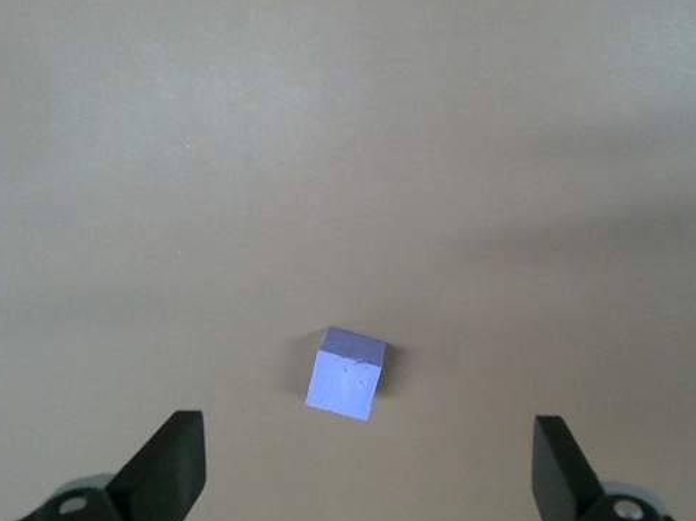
1. From the wrist camera, does the purple block located at <350, 358> show up left or right of the gripper?
Left.
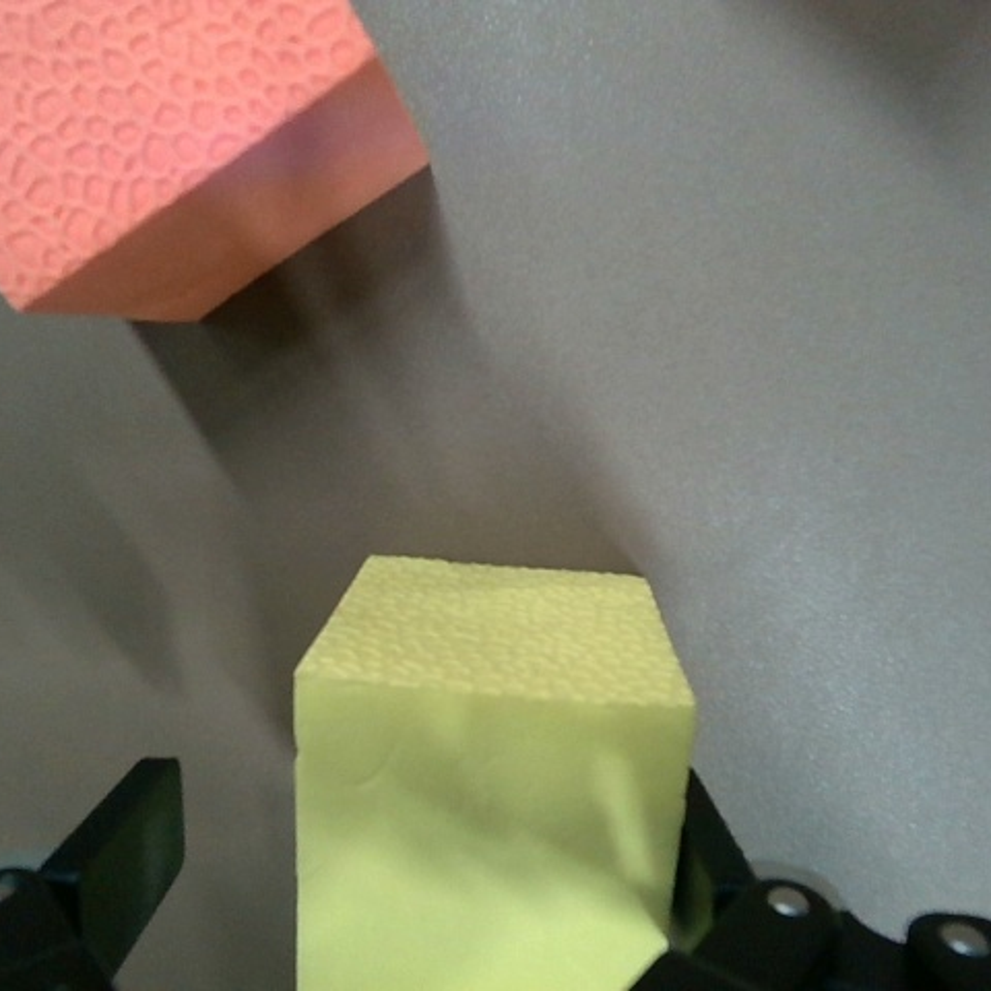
2. From the wrist camera, does the pink block show up left or right of the gripper?
Left.
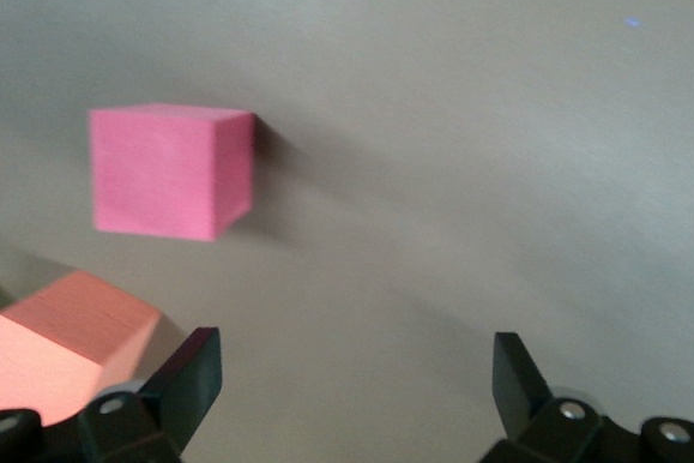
3. From the wrist camera, does the deep pink foam cube show up left or right of the gripper?
Left.
